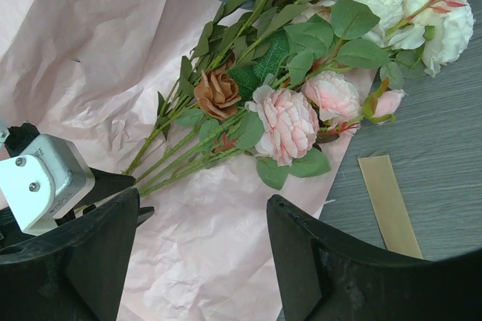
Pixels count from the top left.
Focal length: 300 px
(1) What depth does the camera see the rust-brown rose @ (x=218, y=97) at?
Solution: 26.7 cm
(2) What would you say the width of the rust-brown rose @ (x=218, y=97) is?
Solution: 3.9 cm
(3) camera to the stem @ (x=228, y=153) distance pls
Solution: 30.9 cm
